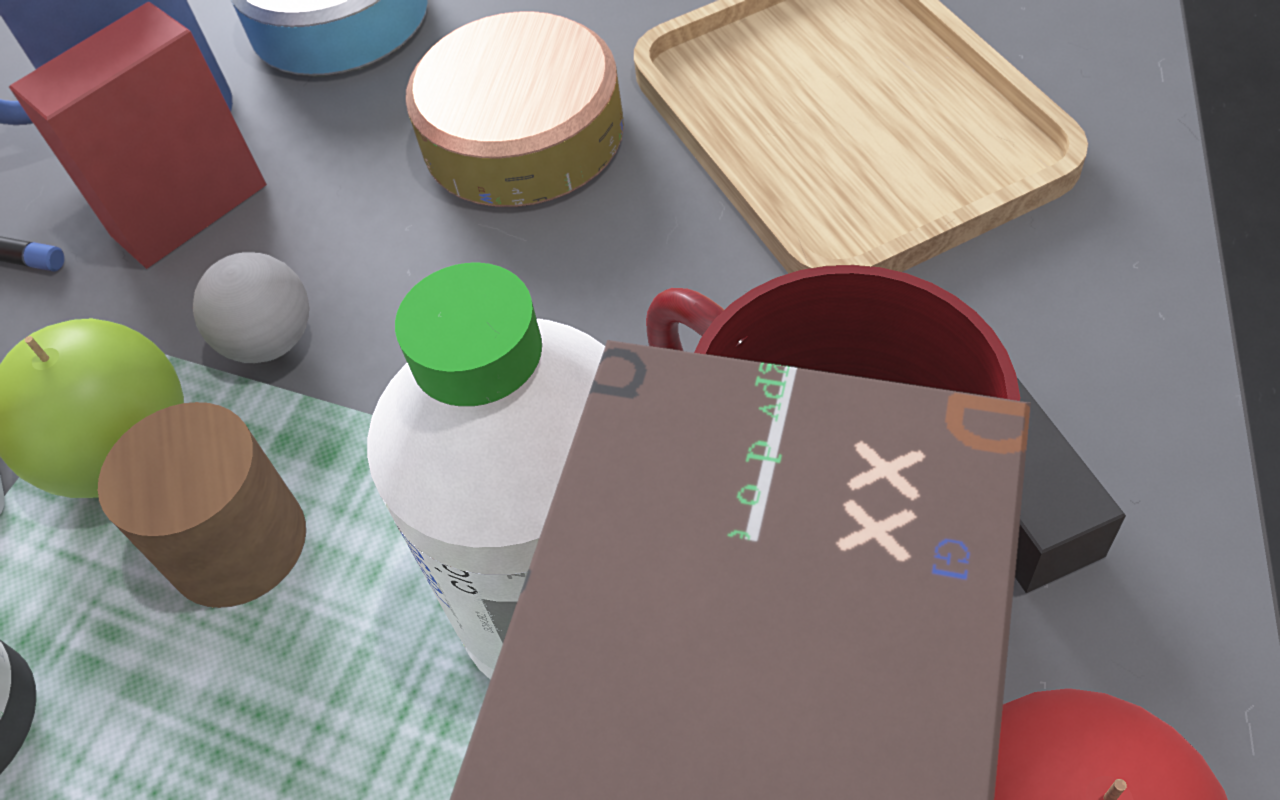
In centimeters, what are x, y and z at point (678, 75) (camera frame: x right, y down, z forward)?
(1.6, -13.9, 50.2)

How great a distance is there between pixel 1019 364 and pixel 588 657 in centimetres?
29.6

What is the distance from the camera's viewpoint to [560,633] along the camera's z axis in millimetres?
147

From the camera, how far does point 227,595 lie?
1.214 feet

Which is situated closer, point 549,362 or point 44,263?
point 549,362

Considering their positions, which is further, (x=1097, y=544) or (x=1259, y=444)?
(x=1259, y=444)

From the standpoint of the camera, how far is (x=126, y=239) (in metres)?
0.456

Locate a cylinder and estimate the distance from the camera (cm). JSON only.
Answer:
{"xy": [203, 504], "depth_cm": 34.1}

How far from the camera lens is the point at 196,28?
1.619 ft

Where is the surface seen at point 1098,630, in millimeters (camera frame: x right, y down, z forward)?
(136, 68, 346)

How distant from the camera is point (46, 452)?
1.202 ft

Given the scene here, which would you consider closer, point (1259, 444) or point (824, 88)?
point (824, 88)

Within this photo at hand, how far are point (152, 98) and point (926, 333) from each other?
11.65 inches

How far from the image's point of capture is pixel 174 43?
426 mm

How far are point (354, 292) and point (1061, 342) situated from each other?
26.2 centimetres

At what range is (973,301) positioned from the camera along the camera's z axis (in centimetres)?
42.1

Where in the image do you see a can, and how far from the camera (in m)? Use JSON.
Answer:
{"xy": [516, 109], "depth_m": 0.451}

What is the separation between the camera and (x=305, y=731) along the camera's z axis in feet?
1.147

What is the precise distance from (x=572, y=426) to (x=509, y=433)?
0.051 ft
